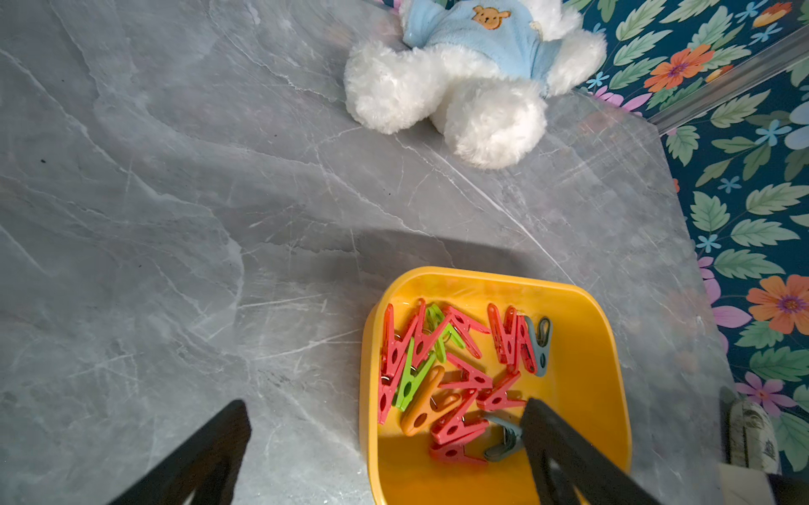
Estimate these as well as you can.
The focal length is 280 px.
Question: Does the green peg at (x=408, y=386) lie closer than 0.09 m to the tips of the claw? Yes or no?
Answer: No

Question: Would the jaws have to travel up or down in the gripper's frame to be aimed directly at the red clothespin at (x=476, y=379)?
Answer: Shift down.

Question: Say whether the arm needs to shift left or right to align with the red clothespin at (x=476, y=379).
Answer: Going by the photo, right.

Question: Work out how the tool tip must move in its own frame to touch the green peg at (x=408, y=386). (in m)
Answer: It's 0.01 m to the right, 0.12 m down and 0.11 m forward.

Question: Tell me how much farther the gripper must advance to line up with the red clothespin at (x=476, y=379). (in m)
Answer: 0.13 m from the fingertips.

